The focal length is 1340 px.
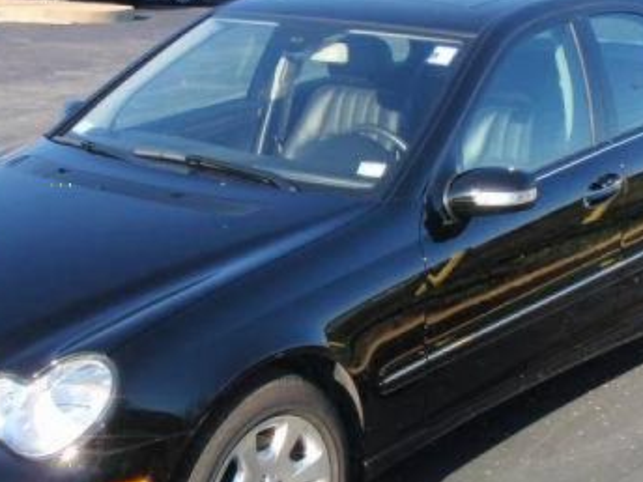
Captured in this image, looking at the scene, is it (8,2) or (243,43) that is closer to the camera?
(243,43)

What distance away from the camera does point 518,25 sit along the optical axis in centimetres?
478

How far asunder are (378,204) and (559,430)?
136cm

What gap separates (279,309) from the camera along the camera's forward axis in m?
3.65

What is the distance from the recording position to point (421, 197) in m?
4.20

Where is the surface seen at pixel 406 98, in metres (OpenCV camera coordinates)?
(0.29, -0.48, 4.51)

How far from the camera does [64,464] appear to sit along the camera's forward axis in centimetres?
323

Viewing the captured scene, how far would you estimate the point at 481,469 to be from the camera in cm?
462

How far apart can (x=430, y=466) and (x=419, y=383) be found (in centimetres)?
64

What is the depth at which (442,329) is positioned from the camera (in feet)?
13.7

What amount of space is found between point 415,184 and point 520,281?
557 millimetres

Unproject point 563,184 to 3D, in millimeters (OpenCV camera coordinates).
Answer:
(846, -199, 4711)

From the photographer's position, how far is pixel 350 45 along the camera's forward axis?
4.79 m

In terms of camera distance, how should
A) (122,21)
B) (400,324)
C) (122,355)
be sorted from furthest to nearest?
1. (122,21)
2. (400,324)
3. (122,355)

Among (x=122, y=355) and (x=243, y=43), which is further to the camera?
(x=243, y=43)

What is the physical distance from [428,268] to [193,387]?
1034 millimetres

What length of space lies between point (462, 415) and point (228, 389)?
3.91 ft

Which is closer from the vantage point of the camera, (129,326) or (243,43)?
(129,326)

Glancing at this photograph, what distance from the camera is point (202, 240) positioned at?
390 cm

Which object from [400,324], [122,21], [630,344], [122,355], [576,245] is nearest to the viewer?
[122,355]

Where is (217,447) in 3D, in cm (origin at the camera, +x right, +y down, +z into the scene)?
(-27, 53, 343)

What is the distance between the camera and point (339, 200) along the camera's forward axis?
418 cm

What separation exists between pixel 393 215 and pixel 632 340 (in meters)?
1.76
